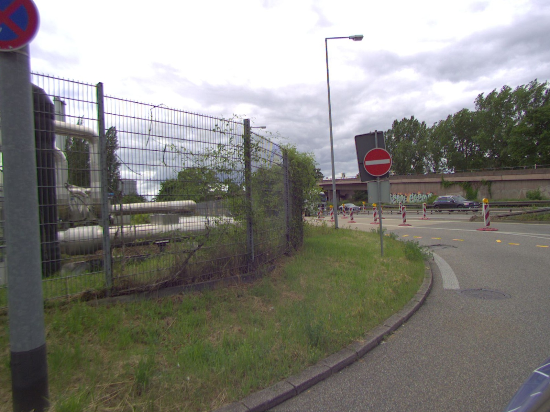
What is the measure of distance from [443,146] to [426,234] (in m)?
61.4

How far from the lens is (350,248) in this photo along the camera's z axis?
33.1ft

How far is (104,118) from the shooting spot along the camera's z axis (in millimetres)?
4181

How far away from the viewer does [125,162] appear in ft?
14.3

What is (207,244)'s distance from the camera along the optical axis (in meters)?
5.47

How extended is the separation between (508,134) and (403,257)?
202ft

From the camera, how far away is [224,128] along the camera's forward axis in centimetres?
565

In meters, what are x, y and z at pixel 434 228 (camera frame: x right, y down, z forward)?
(8.77, 1.19, 18.88)

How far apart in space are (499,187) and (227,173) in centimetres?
4985

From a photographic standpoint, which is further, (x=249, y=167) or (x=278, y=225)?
(x=278, y=225)

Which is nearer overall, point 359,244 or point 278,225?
point 278,225

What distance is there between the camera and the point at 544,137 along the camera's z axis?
49070 mm

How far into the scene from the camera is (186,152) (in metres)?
4.98

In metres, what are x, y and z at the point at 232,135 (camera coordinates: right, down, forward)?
(-0.75, -1.18, 5.95)

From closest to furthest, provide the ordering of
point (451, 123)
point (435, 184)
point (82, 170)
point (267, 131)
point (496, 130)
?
point (82, 170) → point (267, 131) → point (435, 184) → point (496, 130) → point (451, 123)

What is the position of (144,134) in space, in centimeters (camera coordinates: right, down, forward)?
(-174, -91, 450)

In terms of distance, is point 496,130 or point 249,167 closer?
point 249,167

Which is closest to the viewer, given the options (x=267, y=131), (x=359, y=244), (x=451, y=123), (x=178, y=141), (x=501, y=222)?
(x=178, y=141)

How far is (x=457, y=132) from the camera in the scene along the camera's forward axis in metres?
68.7

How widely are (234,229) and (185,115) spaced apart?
2.42m

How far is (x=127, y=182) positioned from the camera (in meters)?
4.40

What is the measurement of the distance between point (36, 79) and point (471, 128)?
77095 mm

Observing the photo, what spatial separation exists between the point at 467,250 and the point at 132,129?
35.5 ft
